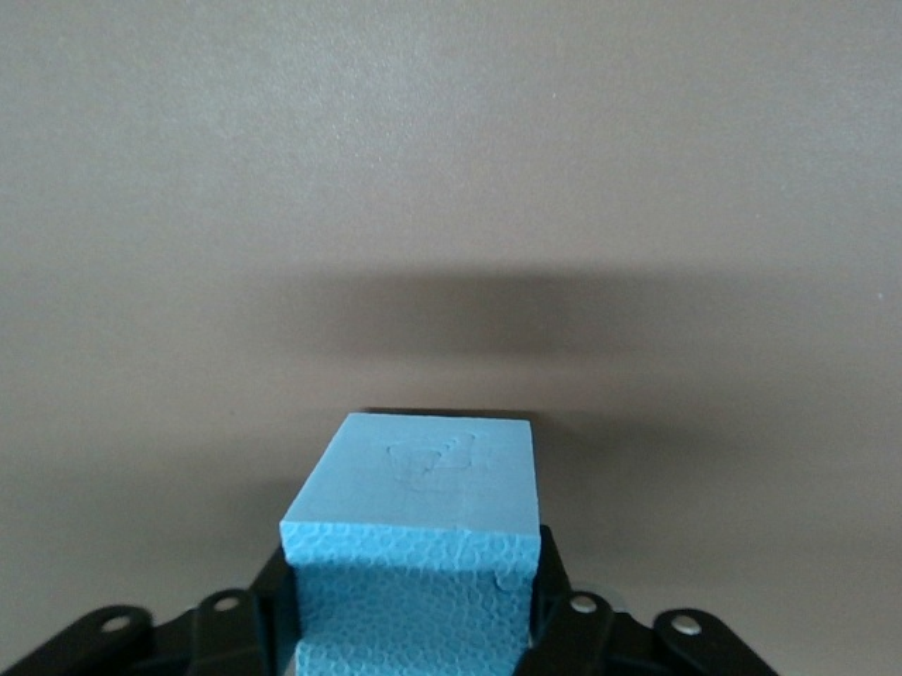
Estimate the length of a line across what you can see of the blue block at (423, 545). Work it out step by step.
Real span ~ 5.8 cm
Endpoints: (283, 545), (539, 545)
Apparent span = 539 - 283 = 256 px
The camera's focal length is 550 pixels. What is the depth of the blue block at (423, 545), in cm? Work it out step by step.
Depth = focal length * real span / apparent span = 550 * 5.8 / 256 = 12.5 cm
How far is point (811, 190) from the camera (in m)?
0.177
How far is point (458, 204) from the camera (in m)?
0.181
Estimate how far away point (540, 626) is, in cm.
12.1
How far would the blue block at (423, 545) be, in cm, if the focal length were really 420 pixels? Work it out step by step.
Depth = focal length * real span / apparent span = 420 * 5.8 / 256 = 9.5 cm
